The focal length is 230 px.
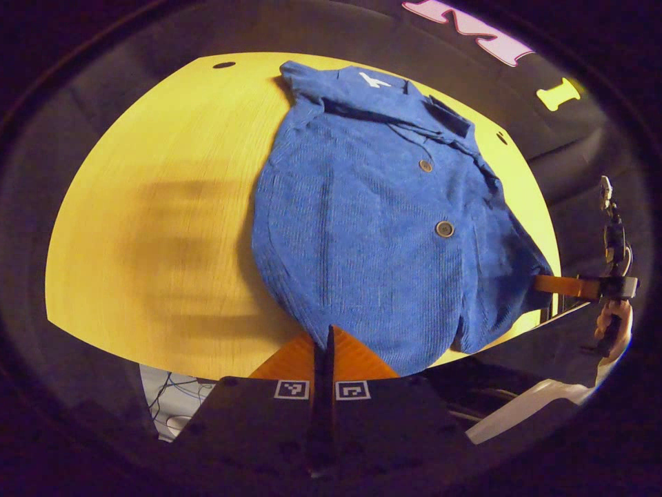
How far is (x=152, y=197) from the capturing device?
0.599 feet

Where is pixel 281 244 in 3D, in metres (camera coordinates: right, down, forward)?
(-0.043, -0.004, 0.189)

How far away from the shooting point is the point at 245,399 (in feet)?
0.192

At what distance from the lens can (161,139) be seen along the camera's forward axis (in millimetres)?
206

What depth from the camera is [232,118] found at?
235 millimetres

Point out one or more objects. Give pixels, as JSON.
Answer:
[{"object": "white sleeve", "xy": [530, 408]}]

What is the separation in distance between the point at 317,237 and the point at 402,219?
0.319 ft

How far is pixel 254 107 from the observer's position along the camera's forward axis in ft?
0.806

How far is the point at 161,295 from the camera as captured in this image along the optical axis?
0.161 meters

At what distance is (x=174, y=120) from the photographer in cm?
22.0

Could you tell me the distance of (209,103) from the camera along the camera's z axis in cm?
24.0

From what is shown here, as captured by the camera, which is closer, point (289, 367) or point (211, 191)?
point (289, 367)

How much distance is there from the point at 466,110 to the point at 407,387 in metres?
0.728

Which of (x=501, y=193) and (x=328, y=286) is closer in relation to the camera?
(x=328, y=286)

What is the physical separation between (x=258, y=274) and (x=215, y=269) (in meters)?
0.042

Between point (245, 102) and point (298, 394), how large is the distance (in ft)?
1.257

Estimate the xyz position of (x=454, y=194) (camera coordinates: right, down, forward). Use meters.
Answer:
(0.165, -0.083, 0.256)
